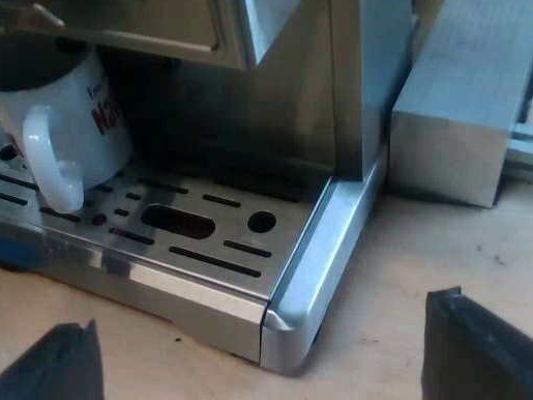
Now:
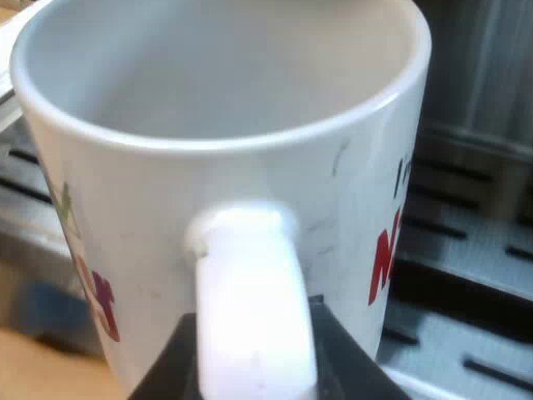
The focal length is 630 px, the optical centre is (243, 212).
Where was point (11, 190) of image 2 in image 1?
out of view
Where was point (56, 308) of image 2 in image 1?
[3, 247]
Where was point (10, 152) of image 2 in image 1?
out of view
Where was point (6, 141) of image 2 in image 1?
out of view
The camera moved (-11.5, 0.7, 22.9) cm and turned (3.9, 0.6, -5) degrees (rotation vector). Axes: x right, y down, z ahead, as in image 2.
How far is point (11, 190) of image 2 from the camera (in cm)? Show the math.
Same point in image 1: out of view, so can't triangulate
Depth ≈ 24.2 cm
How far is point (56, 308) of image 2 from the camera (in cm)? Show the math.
Same point in image 1: (3, 247)
Lens distortion: small
With the camera's turn undone = (3, 247) rotated by (-3.9, -0.6, 5) degrees = (-10, 269)
Shift in x = -10 − 56 = -66 px
Pixels from centre = -10 − 243 = -253 px
Depth = (focal length × move right − pixels from centre × move ahead) ÷ shift = (630 × (-11.5) − (-253) × 22.9) ÷ (-66) = (-7245 − (-5793.7)) ÷ (-66) = -1451.3 ÷ (-66) = 22.0 cm
